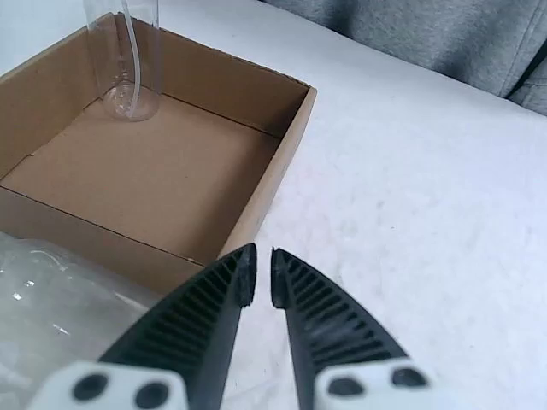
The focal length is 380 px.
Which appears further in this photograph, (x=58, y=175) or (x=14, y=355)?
(x=58, y=175)

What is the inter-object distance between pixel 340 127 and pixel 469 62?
0.617ft

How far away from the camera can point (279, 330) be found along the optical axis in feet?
0.664

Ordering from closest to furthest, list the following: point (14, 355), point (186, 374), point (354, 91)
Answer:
point (186, 374) → point (14, 355) → point (354, 91)

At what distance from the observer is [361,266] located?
0.239m

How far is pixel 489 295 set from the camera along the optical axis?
0.795 feet

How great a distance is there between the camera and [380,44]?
0.424m

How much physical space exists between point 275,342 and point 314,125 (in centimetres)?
18.8

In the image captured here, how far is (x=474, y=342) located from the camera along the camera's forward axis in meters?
0.220

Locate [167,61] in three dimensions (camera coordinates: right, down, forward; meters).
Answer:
(-0.083, -0.105, 0.282)

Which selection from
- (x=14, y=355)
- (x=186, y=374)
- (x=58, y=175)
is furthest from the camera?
(x=58, y=175)

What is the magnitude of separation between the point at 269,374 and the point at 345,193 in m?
0.137

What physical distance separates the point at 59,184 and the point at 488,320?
0.888ft

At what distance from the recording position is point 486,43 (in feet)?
1.269

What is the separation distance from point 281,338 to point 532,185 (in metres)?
0.258

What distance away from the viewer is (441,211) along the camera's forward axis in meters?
0.283

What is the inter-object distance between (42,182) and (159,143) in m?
0.077

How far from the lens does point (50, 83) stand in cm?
24.0

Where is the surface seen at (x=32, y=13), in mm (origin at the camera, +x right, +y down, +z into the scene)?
(-229, -178, 354)

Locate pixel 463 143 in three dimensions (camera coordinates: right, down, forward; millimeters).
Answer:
(163, -56, 345)

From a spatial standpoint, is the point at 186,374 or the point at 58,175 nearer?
the point at 186,374

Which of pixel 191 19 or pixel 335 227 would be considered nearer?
pixel 335 227

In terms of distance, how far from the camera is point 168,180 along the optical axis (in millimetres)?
254
